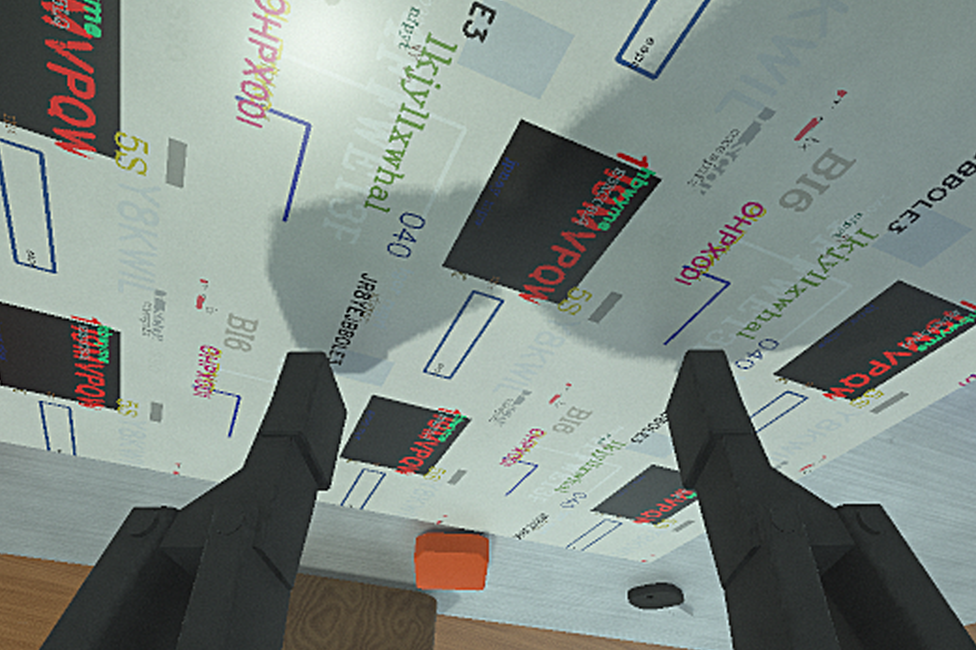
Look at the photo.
Query: Tell me the along-axis distance from the gripper's tips to the sheet of paper at (459, 152). Roughly is fine.
Result: Roughly 1 centimeter.
Query: I'm aiming for the tray at (354, 645): left or right from here?
Result: Left.
Query: Need the left-right offset of the plug at (452, 561) wrt the fingertips. Roughly is fine.
Result: 2 centimeters left.
Query: Report the depth value at the key at (660, 598). Roughly is fine.
Result: Roughly 26 centimeters.
